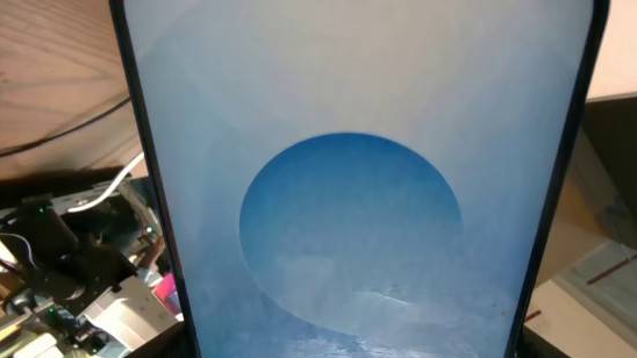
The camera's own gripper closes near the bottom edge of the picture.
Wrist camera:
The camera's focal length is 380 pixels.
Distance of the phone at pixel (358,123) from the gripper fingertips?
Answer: roughly 2.2in
